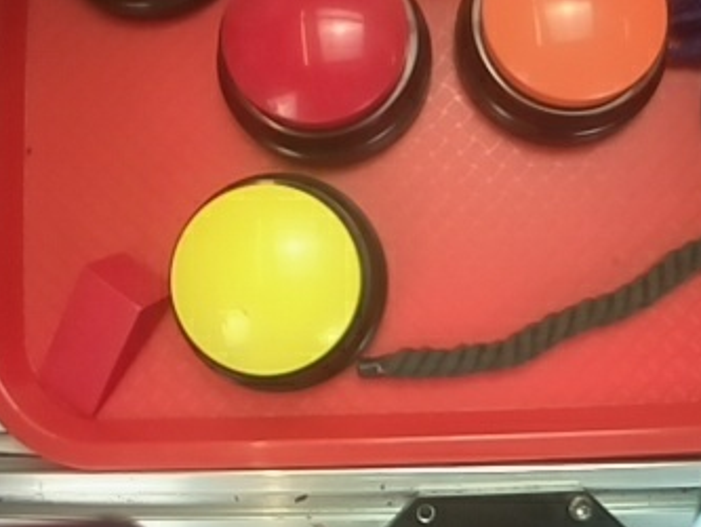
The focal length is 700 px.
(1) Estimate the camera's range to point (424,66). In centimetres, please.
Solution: 28.8cm
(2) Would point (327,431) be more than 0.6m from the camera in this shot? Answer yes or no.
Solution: no
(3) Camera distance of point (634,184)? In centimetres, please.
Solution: 28.4cm
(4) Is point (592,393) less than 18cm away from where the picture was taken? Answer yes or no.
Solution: no
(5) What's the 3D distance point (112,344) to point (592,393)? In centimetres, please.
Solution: 19.9cm
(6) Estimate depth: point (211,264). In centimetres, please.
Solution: 26.8cm
